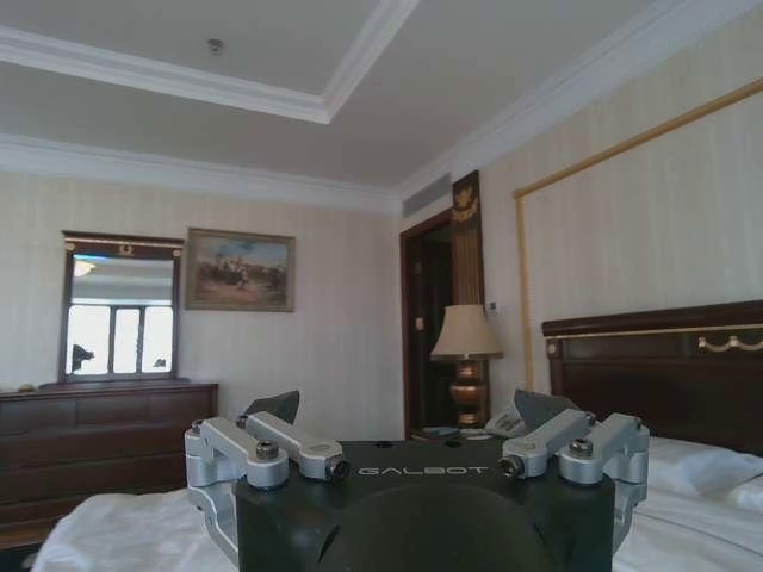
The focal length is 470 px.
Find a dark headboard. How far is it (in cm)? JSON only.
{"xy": [668, 359], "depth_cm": 196.8}
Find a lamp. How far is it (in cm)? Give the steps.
Pixel: (465, 346)
Endpoints: (446, 307), (483, 395)
Size in the image = √((483 - 446)² + (395 - 307)²) = 95 px
True size ≈ 58.2 cm
Distance from the camera = focal length × true size / size in the image = 470 × 58.2 / 95 = 287.9 cm
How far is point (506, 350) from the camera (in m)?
2.96
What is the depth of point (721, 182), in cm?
180.7
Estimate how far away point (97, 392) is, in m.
2.73
